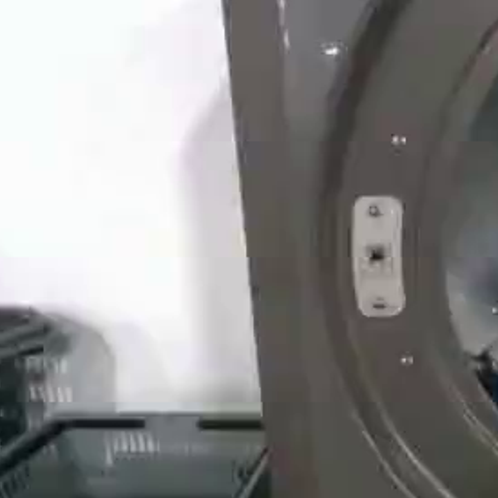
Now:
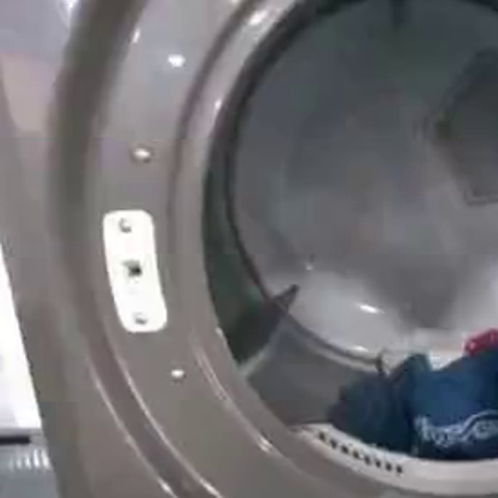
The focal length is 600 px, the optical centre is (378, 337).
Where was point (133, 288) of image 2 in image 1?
[372, 274]
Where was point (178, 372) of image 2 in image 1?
[407, 358]
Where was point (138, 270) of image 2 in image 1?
[380, 256]
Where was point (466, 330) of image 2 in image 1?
out of view
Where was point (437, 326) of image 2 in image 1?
out of view
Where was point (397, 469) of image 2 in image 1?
out of view
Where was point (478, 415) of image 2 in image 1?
out of view
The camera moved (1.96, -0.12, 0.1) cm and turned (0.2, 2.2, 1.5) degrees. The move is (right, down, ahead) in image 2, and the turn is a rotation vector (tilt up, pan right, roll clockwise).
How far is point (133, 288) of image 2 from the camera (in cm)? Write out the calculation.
In image 1: (372, 274)
Lens distortion: small
Without the rotation = (372, 274) rotated by (-0.2, -2.2, -1.5) degrees = (347, 277)
Disparity in x = 347 − 133 = 214 px
Pixels from centre = 347 − 378 = -31 px
Depth = (focal length × move right − pixels from centre × move ahead) ÷ disparity = (600 × 1.96 − (-31) × 0.1) ÷ 214 = (1176 − (-3.1)) ÷ 214 = 1179.1 ÷ 214 = 5.5 cm
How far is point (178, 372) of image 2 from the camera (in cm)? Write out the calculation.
In image 1: (407, 358)
Lens distortion: small
Without the rotation = (407, 358) rotated by (-0.2, -2.2, -1.5) degrees = (385, 360)
Disparity in x = 385 − 178 = 207 px
Pixels from centre = 385 − 378 = 7 px
Depth = (focal length × move right − pixels from centre × move ahead) ÷ disparity = (600 × 1.96 − 7 × 0.1) ÷ 207 = (1176 − 0.7) ÷ 207 = 1175.3 ÷ 207 = 5.7 cm
